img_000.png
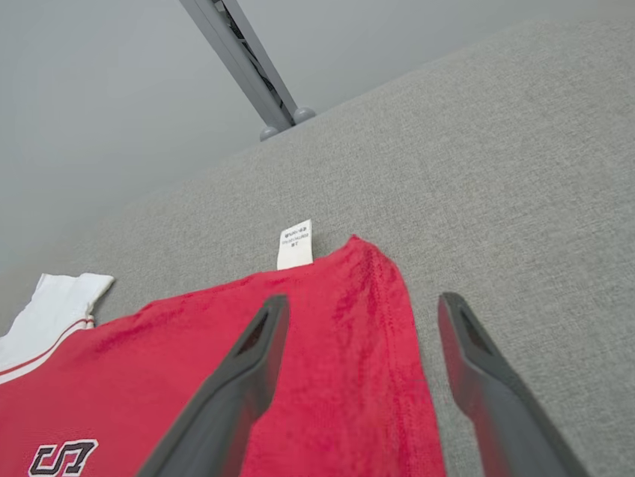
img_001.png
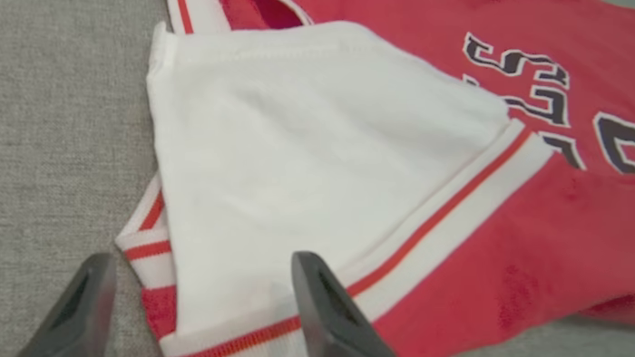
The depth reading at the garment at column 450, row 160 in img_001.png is 17.2 centimetres.
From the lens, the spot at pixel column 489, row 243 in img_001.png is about 16.6 centimetres away.
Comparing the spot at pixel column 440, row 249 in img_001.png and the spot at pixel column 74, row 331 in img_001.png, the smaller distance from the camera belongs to the spot at pixel column 74, row 331 in img_001.png.
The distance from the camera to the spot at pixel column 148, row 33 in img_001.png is 17.6 centimetres.
